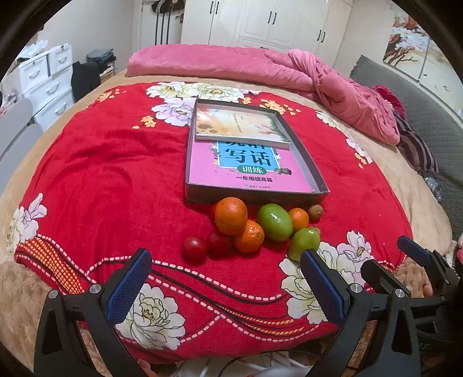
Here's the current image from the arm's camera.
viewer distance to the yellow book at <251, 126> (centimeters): 38
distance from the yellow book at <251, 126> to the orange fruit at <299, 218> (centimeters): 25
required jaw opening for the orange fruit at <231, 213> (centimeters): 3
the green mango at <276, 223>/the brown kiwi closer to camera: green mango
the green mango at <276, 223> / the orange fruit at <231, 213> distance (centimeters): 7
